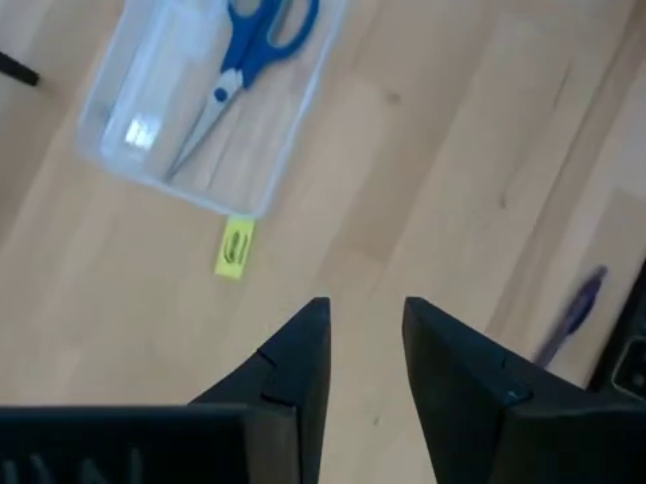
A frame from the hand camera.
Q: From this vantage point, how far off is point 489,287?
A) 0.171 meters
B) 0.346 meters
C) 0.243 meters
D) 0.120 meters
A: B
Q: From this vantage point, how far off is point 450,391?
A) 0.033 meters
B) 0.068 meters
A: B
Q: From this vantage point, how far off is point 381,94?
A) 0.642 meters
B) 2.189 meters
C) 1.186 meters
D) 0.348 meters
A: D
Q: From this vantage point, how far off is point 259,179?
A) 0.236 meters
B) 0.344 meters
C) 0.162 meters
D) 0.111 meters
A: B
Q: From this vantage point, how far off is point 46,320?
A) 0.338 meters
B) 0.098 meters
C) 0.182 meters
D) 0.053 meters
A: A
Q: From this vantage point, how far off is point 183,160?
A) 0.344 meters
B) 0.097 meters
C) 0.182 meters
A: A
